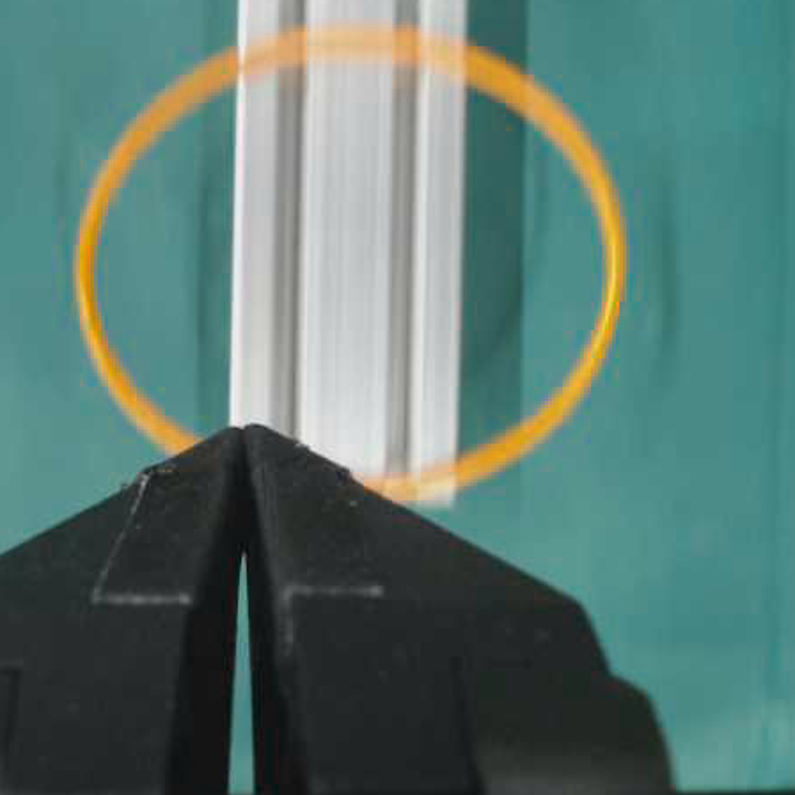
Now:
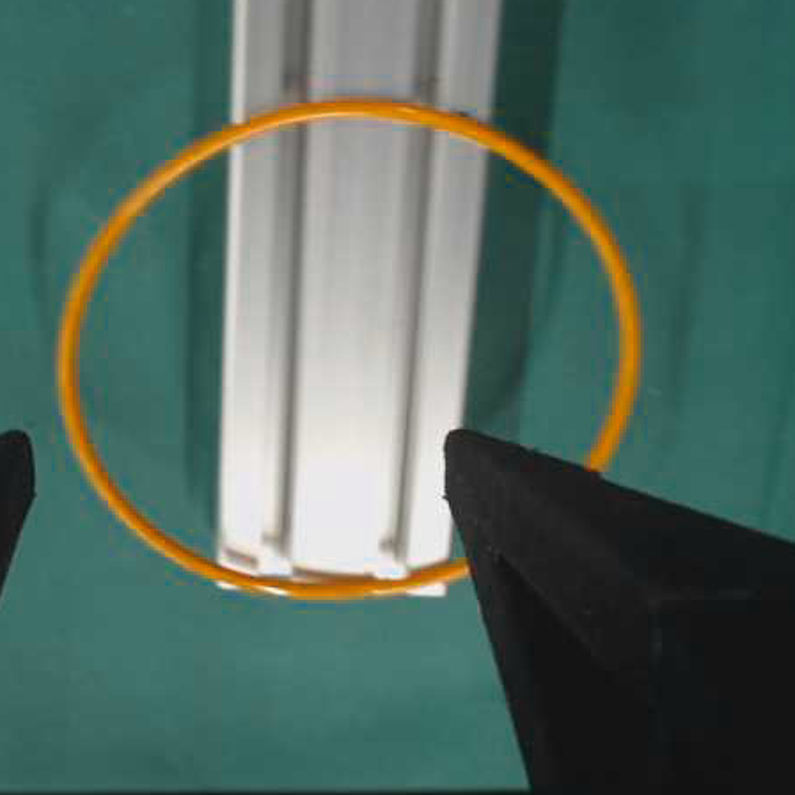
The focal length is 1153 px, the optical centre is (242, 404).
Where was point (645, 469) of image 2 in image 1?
[648, 407]
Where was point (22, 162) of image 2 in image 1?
[48, 118]
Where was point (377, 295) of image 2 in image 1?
[374, 198]
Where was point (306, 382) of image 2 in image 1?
[311, 286]
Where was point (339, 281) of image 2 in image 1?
[339, 185]
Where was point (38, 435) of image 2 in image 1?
[56, 383]
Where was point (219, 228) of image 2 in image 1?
[227, 175]
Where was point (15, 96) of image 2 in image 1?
[43, 60]
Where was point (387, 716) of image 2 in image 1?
hidden
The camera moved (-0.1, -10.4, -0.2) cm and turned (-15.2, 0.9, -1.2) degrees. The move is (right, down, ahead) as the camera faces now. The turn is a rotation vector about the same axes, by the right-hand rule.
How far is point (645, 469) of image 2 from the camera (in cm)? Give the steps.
Same point in image 1: (648, 407)
Lens distortion: small
Without the rotation = (648, 407) rotated by (15.2, -0.9, 1.2) degrees = (644, 104)
Parallax in y = 104 - 469 = -365 px
Pixels from centre = 104 - 404 = -300 px
Depth = (focal length × move down - pixels from centre × move ahead) / parallax = (1153 × (-10.4) - (-300) × (-0.2)) / (-365) = (-11991.2 - 60) / (-365) = -12051.2 / (-365) = 33.0 cm
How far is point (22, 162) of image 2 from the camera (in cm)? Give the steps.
Same point in image 1: (48, 118)
Lens distortion: small
Without the rotation = (48, 118) rotated by (15.2, -0.9, 1.2) degrees = (17, -245)
Parallax in y = -245 - 162 = -407 px
Pixels from centre = -245 - 404 = -649 px
Depth = (focal length × move down - pixels from centre × move ahead) / parallax = (1153 × (-10.4) - (-649) × (-0.2)) / (-407) = (-11991.2 - 129.8) / (-407) = -12121 / (-407) = 29.8 cm
